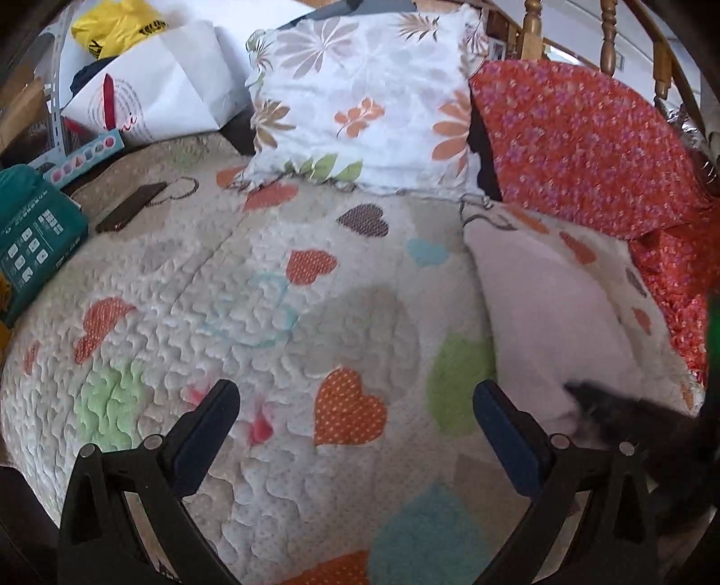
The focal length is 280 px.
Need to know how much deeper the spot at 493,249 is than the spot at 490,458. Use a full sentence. In this image, the spot at 493,249 is behind the spot at 490,458 by roughly 12.9 centimetres.
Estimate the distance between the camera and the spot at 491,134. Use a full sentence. The distance from the camera to the spot at 491,134 is 42.3 centimetres.
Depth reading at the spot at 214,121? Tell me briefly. The depth of the spot at 214,121 is 48.6 centimetres.
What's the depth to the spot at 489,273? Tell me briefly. The spot at 489,273 sits 26.5 centimetres from the camera.
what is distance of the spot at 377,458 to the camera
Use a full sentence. Along the camera's viewing axis, the spot at 377,458 is 16.3 centimetres out.
